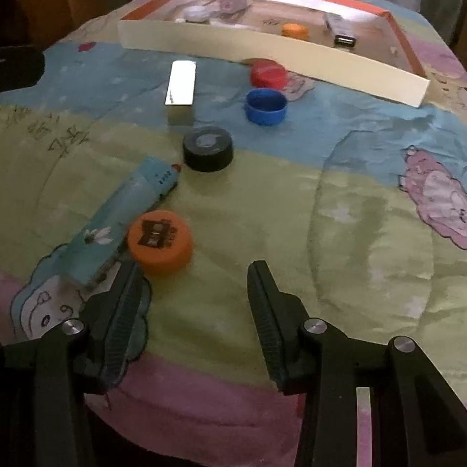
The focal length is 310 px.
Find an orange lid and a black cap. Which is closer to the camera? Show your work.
Orange lid: at (159, 237), depth ≈ 13.7 cm
Black cap: at (208, 144), depth ≈ 17.5 cm
Comparison: 13.7 < 17.5
Closer: orange lid
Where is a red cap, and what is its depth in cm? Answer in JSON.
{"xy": [269, 73], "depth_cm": 22.7}
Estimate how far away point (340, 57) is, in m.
0.216
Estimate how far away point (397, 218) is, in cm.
14.9
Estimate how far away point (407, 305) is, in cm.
11.7
